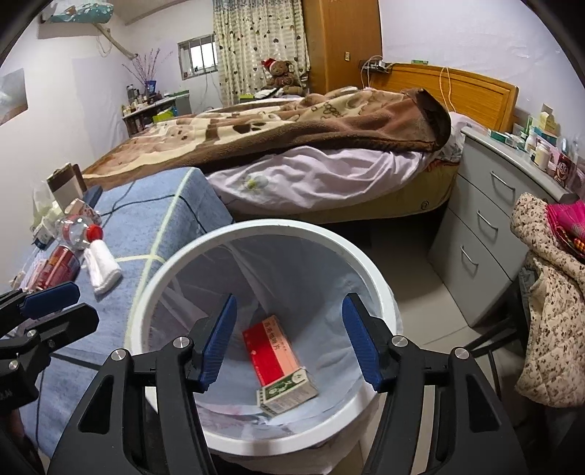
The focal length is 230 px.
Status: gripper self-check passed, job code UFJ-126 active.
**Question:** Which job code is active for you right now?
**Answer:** Job code UFJ-126

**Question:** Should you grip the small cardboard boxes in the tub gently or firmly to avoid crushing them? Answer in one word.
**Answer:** Gently

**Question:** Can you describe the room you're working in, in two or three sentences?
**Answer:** I'm in a bedroom with an unmade bed covered by a brown blanket, and a grey chest of drawers beside it. In front of me is a large round white tub with a couple of boxes inside, next to a table with a blue cloth and assorted bottles and small items. A curtained window is at the back of the room.

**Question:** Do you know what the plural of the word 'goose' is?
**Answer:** It's 'geese'.

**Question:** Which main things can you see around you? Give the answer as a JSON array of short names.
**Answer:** ["round white tub", "red box", "bed", "brown blanket", "chest of drawers", "table with blue cloth", "white bottle with red cap", "curtain", "teddy bear"]

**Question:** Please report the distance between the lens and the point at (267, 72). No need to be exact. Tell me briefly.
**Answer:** Relative to the camera, the point at (267, 72) sits at a depth of 201cm.

